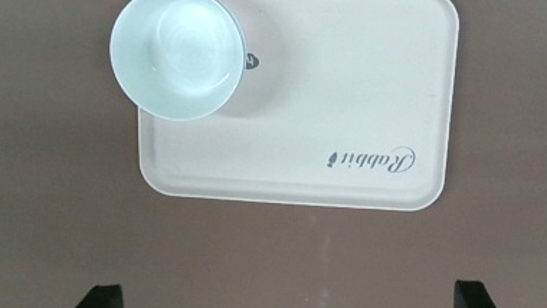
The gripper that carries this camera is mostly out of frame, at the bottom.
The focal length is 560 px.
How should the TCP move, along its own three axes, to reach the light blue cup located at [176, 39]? left: 5.2 in, up: 2.8 in, forward: 14.7 in
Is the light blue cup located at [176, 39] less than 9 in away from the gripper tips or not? no
